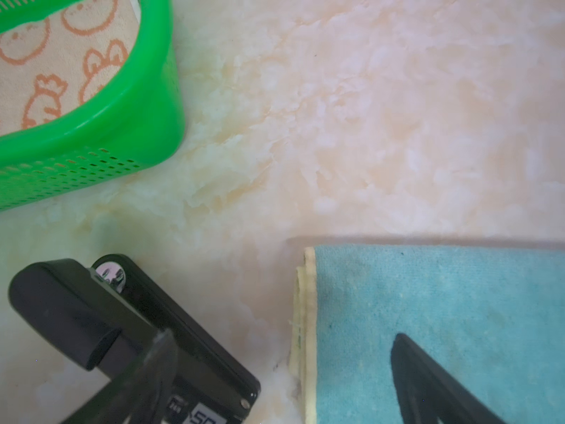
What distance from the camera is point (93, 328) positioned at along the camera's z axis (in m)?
0.123

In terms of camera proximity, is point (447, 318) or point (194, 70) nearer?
point (447, 318)

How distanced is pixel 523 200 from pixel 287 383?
0.206 m

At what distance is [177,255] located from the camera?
186 millimetres

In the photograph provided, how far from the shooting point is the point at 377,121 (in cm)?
19.5

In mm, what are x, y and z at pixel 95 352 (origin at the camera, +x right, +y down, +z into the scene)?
(-97, 68, 122)

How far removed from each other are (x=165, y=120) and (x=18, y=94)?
13.6 cm

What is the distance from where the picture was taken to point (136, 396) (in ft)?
0.229

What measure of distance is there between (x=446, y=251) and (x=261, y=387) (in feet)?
0.486

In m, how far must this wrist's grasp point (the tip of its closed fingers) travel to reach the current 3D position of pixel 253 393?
0.087

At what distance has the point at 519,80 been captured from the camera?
0.629ft

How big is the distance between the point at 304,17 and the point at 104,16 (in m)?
0.171

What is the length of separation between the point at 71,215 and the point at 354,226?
236mm

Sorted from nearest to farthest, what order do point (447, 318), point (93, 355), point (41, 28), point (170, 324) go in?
point (93, 355), point (447, 318), point (170, 324), point (41, 28)

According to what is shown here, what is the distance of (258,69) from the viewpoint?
0.716 feet

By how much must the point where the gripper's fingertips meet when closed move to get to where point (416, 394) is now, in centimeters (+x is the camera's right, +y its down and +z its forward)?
(4.5, 0.5, -1.6)

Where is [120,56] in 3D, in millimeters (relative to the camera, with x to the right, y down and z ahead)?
(-129, -117, 188)

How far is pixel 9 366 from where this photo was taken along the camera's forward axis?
0.178 m

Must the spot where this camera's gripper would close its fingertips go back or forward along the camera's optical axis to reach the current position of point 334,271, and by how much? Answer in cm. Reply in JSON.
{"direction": "forward", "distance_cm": 5.4}

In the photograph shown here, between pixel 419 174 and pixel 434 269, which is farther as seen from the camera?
pixel 419 174

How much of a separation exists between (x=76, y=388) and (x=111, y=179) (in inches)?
5.93

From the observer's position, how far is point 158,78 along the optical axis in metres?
0.118

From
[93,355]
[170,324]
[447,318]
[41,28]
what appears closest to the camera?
[93,355]

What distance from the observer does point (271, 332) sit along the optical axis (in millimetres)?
167

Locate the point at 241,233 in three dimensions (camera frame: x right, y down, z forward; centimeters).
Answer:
(-3.3, 1.6, 18.5)

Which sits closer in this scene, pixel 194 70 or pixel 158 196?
pixel 158 196

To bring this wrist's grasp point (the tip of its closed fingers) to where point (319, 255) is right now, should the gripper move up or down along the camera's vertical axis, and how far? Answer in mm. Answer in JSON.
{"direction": "up", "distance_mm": 24}
